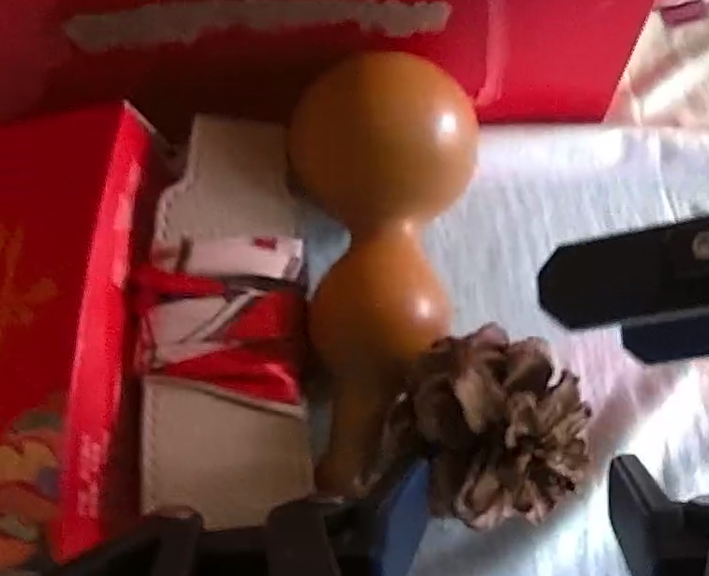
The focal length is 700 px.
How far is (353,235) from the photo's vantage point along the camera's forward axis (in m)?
0.183

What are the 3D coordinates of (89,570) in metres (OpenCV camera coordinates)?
(-0.037, 0.036, 0.083)

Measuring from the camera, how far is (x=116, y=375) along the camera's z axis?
0.172 m

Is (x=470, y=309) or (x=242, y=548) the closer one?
(x=242, y=548)

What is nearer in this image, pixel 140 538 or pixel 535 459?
pixel 140 538

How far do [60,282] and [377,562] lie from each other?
0.377 feet

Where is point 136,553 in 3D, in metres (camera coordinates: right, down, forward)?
(-0.032, 0.036, 0.090)

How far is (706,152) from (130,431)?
21.8cm

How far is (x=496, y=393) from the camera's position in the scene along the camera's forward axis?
0.136m

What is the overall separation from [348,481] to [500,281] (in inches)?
3.19

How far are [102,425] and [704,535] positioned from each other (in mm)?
137

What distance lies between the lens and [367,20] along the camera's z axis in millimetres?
184

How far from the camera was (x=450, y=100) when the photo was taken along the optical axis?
183 millimetres

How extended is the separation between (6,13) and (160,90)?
0.056 m

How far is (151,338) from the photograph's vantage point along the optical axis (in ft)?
0.562

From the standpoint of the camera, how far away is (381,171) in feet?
0.580

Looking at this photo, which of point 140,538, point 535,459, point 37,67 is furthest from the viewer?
point 37,67

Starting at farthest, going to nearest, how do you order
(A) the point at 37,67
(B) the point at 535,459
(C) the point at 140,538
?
(A) the point at 37,67
(B) the point at 535,459
(C) the point at 140,538

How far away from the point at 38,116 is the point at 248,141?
0.076 metres

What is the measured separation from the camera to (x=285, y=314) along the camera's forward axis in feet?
0.569

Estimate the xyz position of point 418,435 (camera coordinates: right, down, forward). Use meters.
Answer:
(0.013, 0.030, 0.141)

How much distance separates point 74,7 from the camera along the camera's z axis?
0.171m

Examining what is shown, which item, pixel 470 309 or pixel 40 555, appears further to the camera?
pixel 470 309
